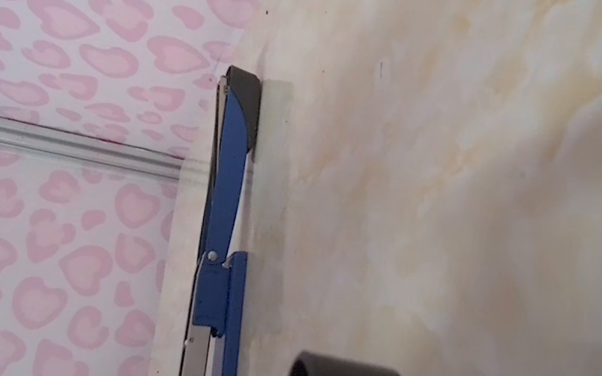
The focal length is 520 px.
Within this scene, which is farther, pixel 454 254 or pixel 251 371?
pixel 251 371

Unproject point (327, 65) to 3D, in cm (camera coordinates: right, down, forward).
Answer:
(1.4, -6.0, 26.9)

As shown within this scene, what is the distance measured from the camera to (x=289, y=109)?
32.0 centimetres

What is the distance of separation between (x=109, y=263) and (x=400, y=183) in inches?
29.66

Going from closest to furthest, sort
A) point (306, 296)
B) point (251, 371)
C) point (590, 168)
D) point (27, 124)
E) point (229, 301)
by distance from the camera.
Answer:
point (590, 168) < point (306, 296) < point (251, 371) < point (229, 301) < point (27, 124)

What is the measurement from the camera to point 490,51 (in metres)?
0.14

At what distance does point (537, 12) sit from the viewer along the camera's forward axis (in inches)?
5.05

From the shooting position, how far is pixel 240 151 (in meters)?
0.38

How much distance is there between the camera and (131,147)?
0.87 m

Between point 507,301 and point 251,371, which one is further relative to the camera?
point 251,371

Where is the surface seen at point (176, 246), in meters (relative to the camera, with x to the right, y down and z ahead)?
(-0.166, 0.072, 0.708)

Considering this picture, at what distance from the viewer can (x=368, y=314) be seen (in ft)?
0.61

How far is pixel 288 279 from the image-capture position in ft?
0.88

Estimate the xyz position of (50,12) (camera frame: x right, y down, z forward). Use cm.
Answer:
(-28.3, -18.7, 58.8)

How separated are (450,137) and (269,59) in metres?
0.26

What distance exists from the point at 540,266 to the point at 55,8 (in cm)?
60.8

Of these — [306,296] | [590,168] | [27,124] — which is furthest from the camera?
[27,124]

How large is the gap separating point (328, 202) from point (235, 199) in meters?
0.14

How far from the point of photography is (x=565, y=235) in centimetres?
11.0

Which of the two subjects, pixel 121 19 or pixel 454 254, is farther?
pixel 121 19

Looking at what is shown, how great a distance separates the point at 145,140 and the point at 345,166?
2.251 ft

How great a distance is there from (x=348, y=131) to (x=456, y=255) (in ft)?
0.32

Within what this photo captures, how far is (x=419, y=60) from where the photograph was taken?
0.18 metres
